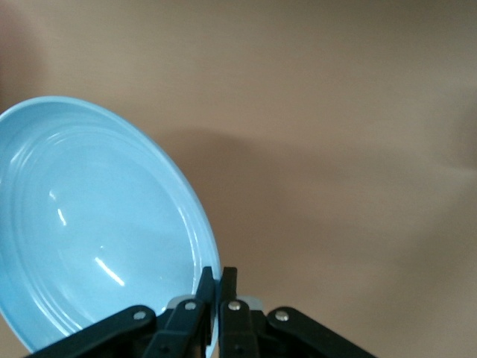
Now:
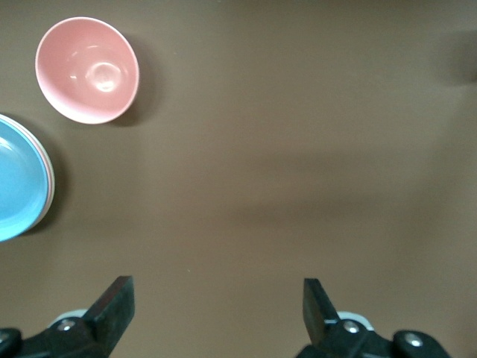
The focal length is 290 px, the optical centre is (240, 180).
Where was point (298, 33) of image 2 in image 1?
[233, 40]
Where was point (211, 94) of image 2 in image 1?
[100, 103]
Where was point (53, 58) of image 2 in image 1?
out of view
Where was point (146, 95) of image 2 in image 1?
[15, 86]
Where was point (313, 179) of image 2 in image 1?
[222, 247]
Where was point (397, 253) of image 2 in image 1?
out of view
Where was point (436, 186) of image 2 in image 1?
[396, 298]
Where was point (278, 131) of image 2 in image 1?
[183, 173]
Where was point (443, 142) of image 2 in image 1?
[420, 242]
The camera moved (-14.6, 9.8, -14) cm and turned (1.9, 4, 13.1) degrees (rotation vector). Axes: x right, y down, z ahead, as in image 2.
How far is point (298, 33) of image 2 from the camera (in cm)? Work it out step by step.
In image 1: (233, 40)
Lens distortion: small
Corrected for the turn = (233, 40) rotated by (-1.9, -4, -13.1) degrees = (183, 58)
Shift in x = 183 − 298 = -115 px
Pixels from centre = 183 − 240 = -57 px
Depth = (focal length × move right − pixels from centre × move ahead) ÷ shift = (290 × (-14.6) − (-57) × (-14)) ÷ (-115) = (-4234 − 798) ÷ (-115) = -5032 ÷ (-115) = 43.8 cm
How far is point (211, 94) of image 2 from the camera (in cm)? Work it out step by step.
In image 1: (100, 103)
Lens distortion: small
Corrected for the turn = (100, 103) rotated by (-1.9, -4, -13.1) degrees = (62, 147)
Shift in x = 62 − 211 = -149 px
Pixels from centre = 62 − 240 = -178 px
Depth = (focal length × move right − pixels from centre × move ahead) ÷ shift = (290 × (-14.6) − (-178) × (-14)) ÷ (-149) = (-4234 − 2492) ÷ (-149) = -6726 ÷ (-149) = 45.1 cm
